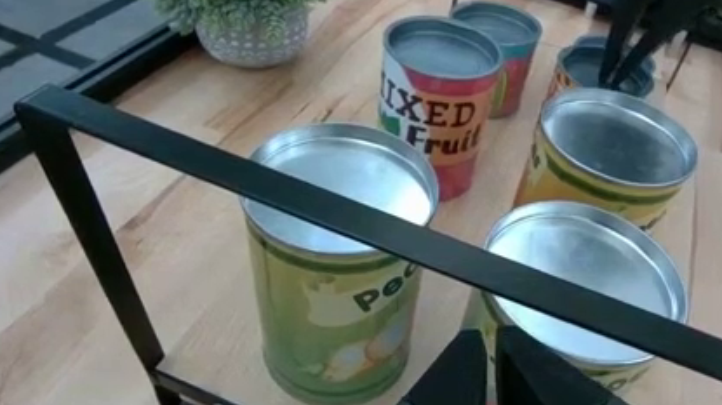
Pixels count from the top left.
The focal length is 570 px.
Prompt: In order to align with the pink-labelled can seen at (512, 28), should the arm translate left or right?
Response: Right.

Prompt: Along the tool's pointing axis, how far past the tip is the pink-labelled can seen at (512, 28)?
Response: Approximately 32.6 cm.

